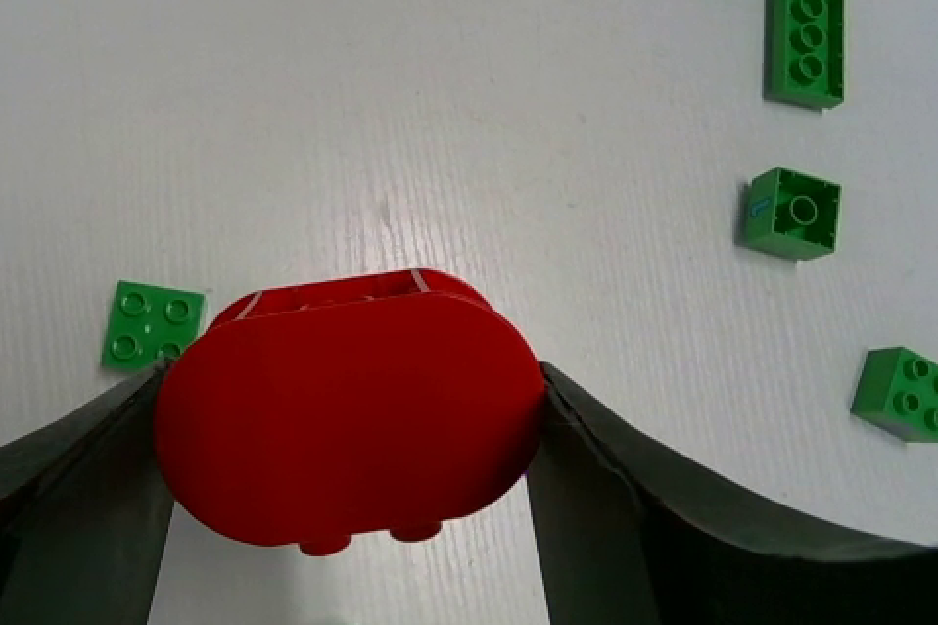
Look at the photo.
The breadth of the red arched lego at 341,408 is about 4.4cm.
The longest visible dimension of the red arched lego at 341,408 is 6.3cm.
Looking through the camera, the red arched lego at 341,408 is about 12.2cm away.
